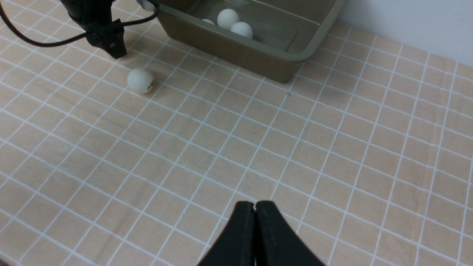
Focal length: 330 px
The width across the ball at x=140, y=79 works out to 40 mm.
